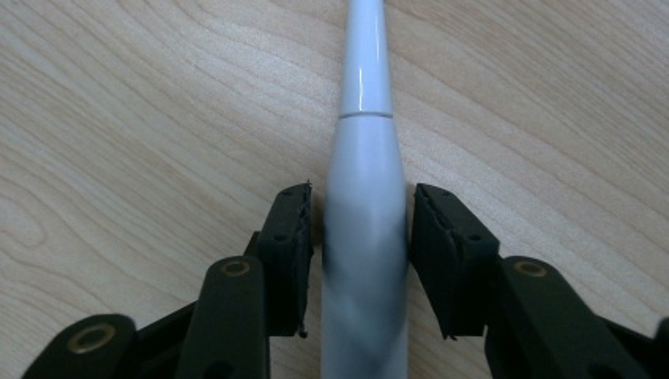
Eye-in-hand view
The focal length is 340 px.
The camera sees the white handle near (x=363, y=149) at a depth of 8.0 cm.
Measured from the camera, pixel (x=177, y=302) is 11.3 cm away.
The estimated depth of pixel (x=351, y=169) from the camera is 8.1 cm.
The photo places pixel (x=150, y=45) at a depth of 11.2 cm.
